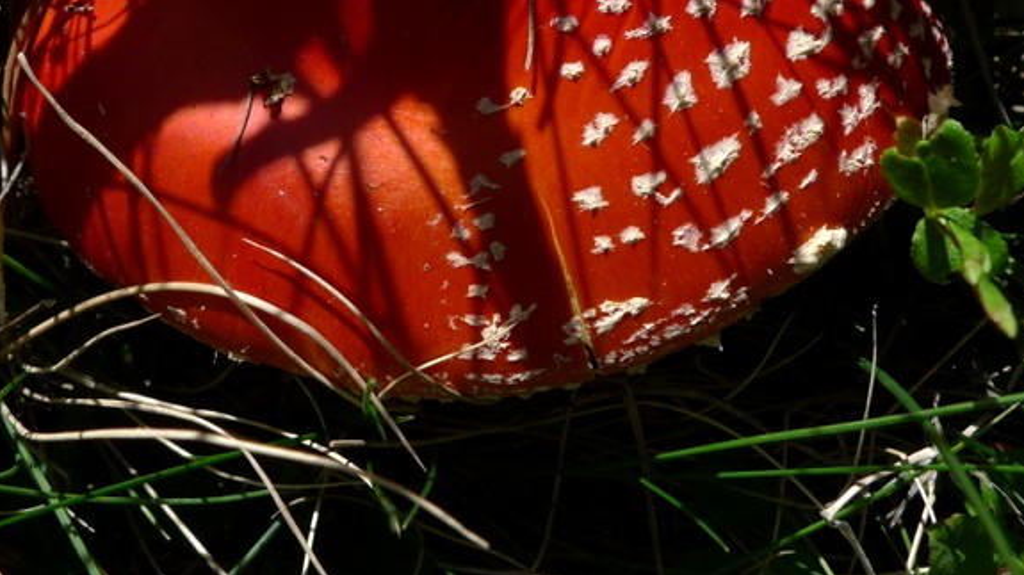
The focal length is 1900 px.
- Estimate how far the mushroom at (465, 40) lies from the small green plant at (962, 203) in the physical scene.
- Approximately 76 millimeters
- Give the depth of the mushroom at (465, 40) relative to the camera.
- Approximately 279 millimeters
